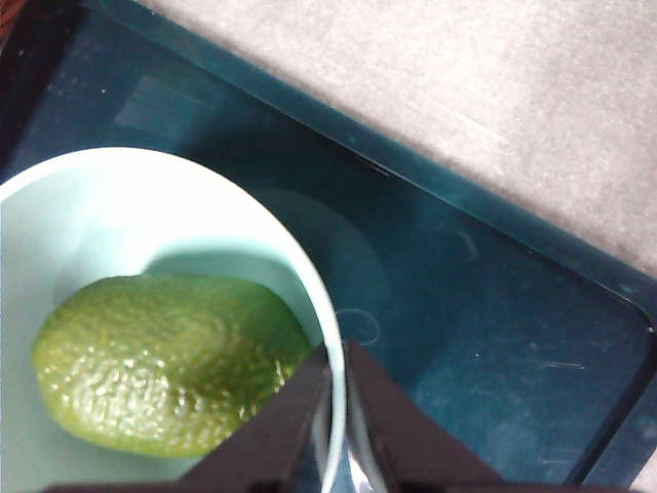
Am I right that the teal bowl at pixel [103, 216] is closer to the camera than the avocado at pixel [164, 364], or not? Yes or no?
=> no
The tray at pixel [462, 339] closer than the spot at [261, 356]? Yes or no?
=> no
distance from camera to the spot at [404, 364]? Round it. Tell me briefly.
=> About 16 centimetres from the camera.
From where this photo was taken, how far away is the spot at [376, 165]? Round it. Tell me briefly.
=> I'd estimate 16 centimetres.
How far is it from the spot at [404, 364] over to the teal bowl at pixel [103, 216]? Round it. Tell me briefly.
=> roughly 11 centimetres
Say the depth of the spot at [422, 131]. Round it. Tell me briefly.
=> The camera is 16 centimetres from the spot at [422, 131].
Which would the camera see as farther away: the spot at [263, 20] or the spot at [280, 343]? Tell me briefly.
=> My answer is the spot at [263, 20].
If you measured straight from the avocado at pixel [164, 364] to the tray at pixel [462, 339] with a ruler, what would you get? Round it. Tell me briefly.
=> Roughly 9 centimetres in a straight line.
